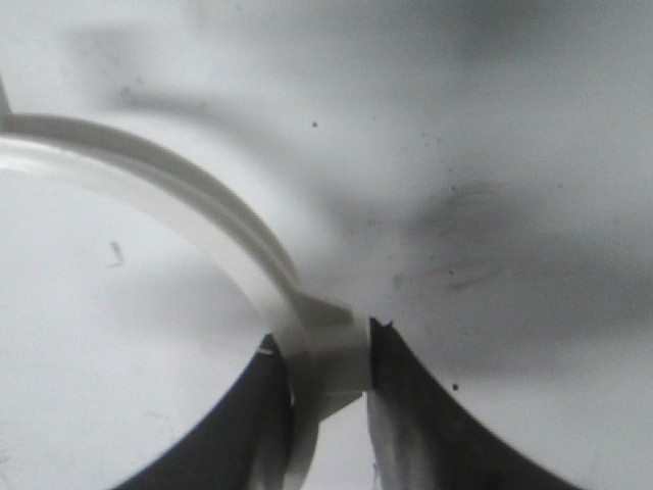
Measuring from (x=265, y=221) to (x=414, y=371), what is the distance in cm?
7.1

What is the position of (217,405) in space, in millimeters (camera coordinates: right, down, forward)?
(-17, 27, 80)

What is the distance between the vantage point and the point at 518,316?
0.516ft

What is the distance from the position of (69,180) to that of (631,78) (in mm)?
137

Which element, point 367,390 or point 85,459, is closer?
point 367,390

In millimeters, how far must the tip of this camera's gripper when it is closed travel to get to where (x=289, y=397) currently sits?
33

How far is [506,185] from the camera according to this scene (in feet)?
0.47

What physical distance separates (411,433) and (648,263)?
0.384ft

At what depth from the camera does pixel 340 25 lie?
0.13 metres

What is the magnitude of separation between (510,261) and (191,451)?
0.11 m

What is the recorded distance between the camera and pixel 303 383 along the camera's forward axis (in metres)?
0.09

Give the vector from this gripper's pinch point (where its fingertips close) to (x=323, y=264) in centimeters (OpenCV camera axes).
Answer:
(-0.3, -2.2, 3.4)

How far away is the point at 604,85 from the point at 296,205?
0.09 m

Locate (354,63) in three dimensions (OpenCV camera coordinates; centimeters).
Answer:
(0.8, -4.4, 13.1)

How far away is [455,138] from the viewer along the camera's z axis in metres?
0.14

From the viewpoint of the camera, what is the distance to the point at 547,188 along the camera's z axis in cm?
14.4

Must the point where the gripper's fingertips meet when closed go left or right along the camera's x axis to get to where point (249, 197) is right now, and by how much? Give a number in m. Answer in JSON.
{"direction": "left", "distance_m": 0.024}

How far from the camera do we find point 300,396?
85 millimetres

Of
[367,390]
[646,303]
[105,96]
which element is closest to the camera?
[367,390]

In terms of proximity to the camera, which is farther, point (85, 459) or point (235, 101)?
point (85, 459)

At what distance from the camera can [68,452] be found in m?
0.17

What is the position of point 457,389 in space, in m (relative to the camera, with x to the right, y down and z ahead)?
(0.044, 0.051, 0.165)

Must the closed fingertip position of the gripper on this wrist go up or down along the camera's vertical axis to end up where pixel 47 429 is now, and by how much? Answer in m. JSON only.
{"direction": "down", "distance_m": 0.033}

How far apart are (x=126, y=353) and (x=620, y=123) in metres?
0.16

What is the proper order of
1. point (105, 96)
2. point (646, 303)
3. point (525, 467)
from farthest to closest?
point (646, 303) > point (105, 96) > point (525, 467)

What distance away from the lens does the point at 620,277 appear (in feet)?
0.50

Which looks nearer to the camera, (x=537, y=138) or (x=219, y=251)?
(x=219, y=251)
